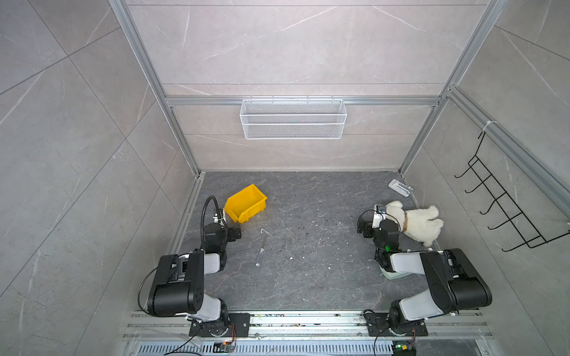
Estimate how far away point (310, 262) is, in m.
0.896
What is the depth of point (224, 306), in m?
0.682
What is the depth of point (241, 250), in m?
0.933
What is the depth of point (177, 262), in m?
0.515
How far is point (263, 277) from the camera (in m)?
0.858
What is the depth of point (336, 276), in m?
0.860
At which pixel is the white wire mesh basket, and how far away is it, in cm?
(273, 121), 102.9 cm
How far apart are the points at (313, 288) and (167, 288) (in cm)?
54.5
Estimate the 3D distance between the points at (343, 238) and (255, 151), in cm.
63.8
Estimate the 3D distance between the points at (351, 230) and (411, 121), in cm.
60.0
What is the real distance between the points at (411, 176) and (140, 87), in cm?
136.8
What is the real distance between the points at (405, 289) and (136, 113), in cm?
120.7
